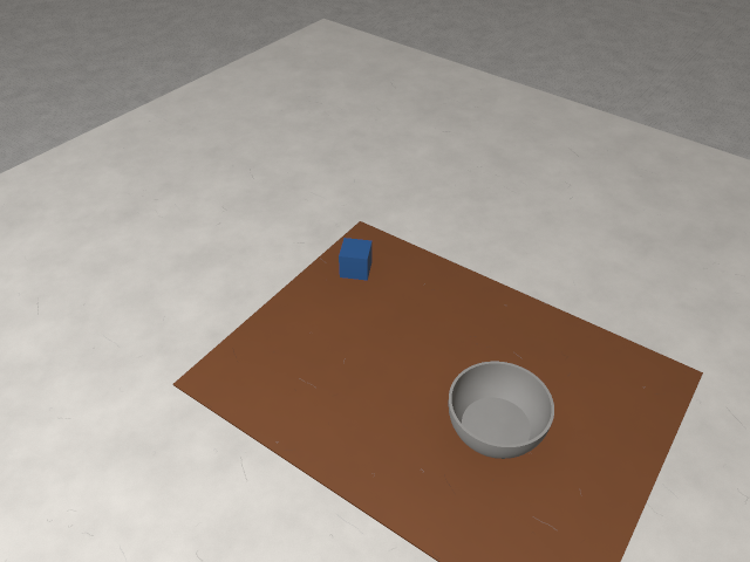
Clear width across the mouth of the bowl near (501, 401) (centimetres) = 9
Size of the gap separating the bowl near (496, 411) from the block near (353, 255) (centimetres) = 20
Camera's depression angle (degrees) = 44
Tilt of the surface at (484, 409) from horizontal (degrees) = 0
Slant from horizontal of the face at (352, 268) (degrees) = 90
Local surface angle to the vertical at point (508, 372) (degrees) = 7
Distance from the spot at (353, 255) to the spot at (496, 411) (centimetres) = 25
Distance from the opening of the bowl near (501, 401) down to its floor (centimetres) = 4
